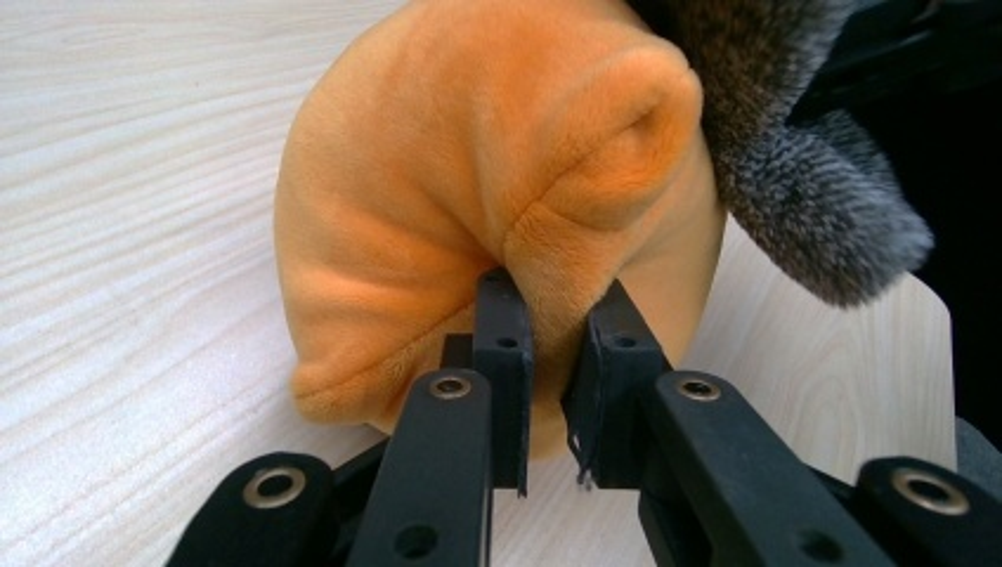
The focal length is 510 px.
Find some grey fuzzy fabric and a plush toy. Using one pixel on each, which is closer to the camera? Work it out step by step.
Grey fuzzy fabric: at (809, 190), depth ≈ 10.8 cm
Plush toy: at (495, 147), depth ≈ 8.2 cm
Depths: 8.2 < 10.8
Closer: plush toy
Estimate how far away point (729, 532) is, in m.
0.050
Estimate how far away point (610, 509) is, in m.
0.171
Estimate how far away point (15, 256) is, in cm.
16.2
